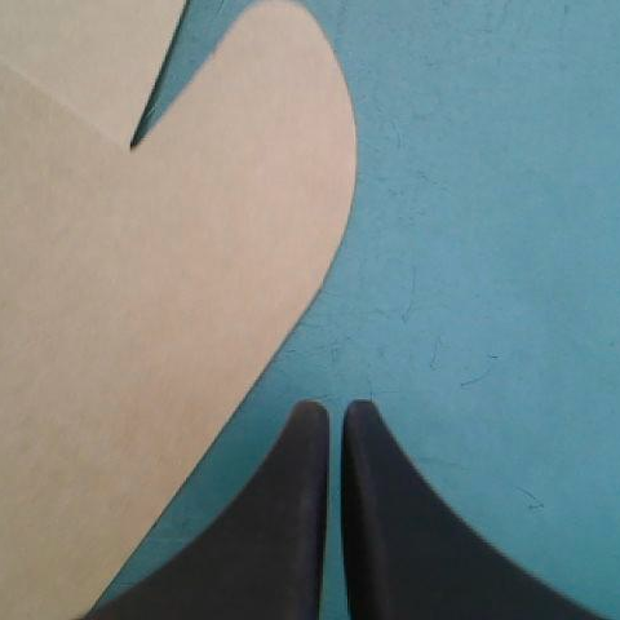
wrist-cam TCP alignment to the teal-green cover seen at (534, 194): 0.096 m to the right / 0.005 m up
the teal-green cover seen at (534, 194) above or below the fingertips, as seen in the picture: above
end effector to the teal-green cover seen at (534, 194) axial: 0.193 m
